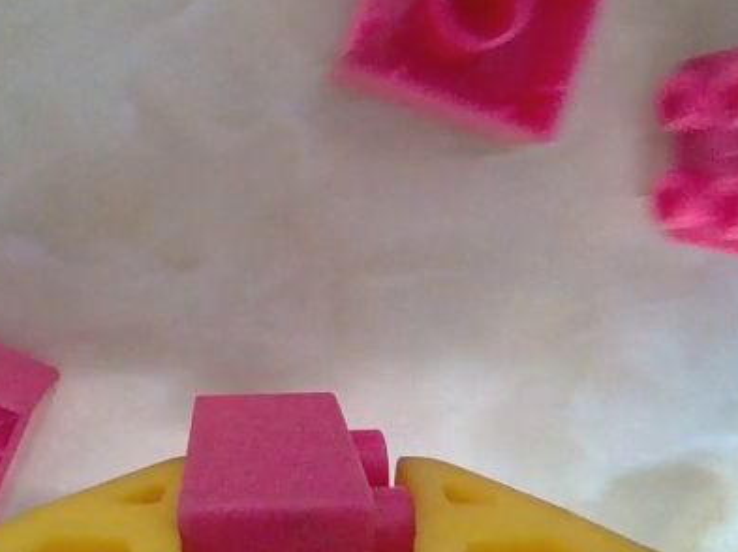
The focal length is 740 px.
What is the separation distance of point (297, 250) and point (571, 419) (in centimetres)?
5.8

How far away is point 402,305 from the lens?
0.424 ft

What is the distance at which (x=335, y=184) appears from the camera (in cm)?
12.4

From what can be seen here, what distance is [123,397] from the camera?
4.86 inches

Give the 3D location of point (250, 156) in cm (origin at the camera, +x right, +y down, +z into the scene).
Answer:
(-2.0, -2.0, 12.1)

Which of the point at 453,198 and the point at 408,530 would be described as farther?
the point at 453,198

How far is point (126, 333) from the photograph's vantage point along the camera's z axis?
122 millimetres

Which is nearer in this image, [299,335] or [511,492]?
[511,492]

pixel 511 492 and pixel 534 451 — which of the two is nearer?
pixel 511 492

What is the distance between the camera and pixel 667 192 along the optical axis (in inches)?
5.07

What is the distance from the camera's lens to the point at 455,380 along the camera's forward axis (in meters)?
0.133

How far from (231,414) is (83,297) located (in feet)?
0.140

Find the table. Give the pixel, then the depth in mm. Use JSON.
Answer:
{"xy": [175, 151], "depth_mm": 118}

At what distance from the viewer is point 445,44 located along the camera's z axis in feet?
0.335

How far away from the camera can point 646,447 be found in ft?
0.464

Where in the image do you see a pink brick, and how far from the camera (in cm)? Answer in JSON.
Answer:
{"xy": [276, 496], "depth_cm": 7.3}

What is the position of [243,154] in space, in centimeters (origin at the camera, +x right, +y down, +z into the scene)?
(-2.1, -2.0, 12.0)

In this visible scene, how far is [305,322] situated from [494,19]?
57 mm

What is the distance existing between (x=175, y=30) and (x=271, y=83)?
1.8cm
